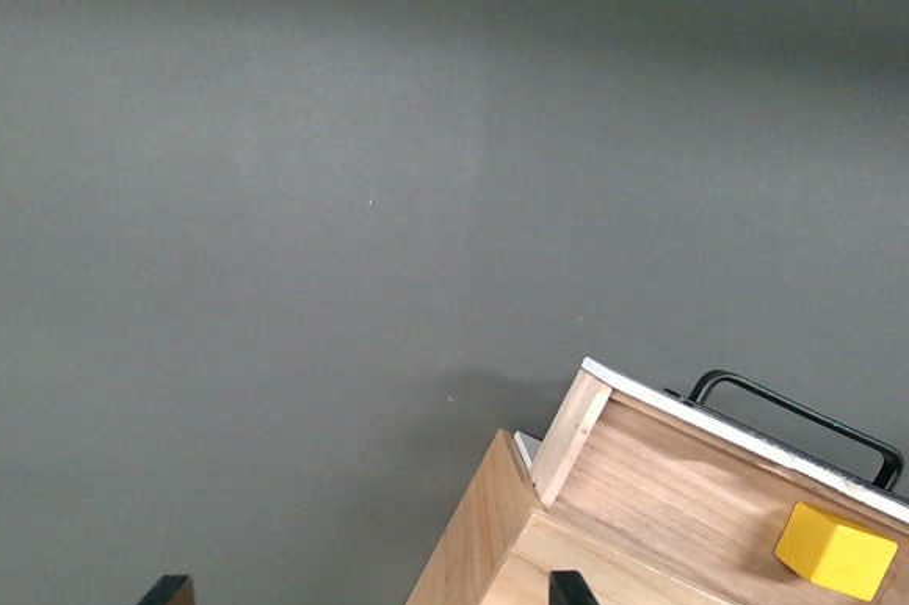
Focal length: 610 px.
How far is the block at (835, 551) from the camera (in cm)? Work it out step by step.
True size ~ 5.2 cm
Endpoints: (821, 585), (849, 520)
Apparent size = sqrt((849 - 821)**2 + (585 - 520)**2) = 71 px
Depth = focal length * true size / apparent size = 610 * 5.2 / 71 = 44.7 cm
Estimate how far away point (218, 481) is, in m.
0.631
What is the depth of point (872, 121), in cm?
53.8
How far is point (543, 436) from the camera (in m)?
0.608
